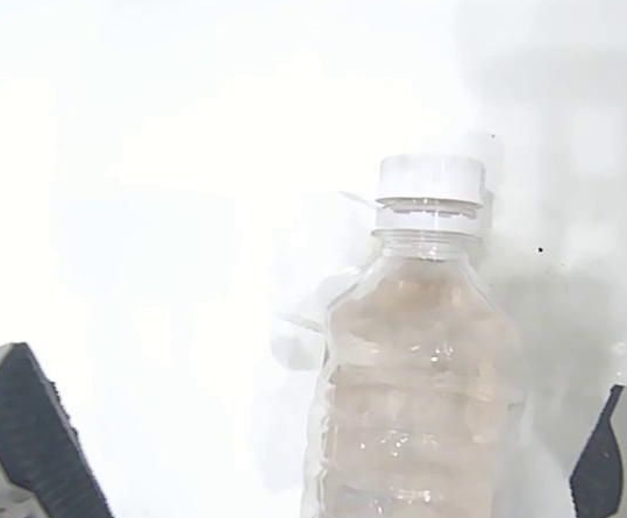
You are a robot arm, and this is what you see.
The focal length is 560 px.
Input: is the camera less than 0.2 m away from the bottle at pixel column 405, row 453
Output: yes
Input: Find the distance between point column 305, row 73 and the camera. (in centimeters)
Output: 20.2
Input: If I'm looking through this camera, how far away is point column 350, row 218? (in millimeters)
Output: 200
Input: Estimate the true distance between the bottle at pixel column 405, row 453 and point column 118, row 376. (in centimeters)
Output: 12.8
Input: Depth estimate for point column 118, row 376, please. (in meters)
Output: 0.219
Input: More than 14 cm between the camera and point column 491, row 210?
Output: yes
